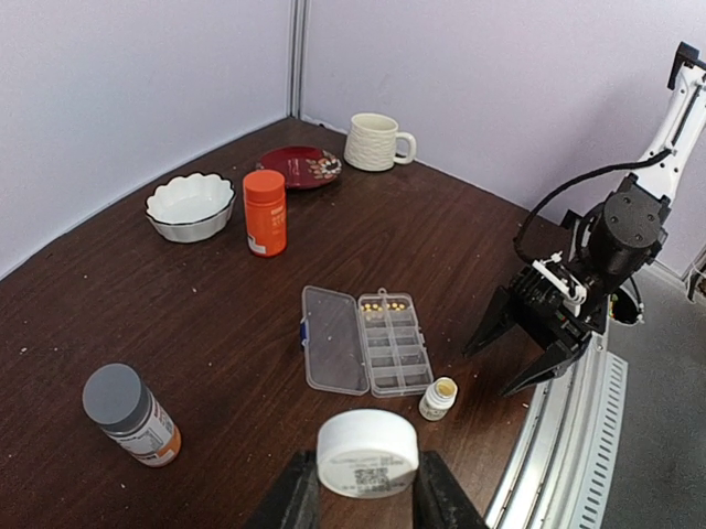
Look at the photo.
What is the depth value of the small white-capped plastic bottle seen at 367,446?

Around 0.078 meters.

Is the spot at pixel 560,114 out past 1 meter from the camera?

No

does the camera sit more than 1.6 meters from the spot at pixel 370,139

No

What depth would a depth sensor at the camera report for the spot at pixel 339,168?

The camera is 0.654 meters from the spot at pixel 339,168.

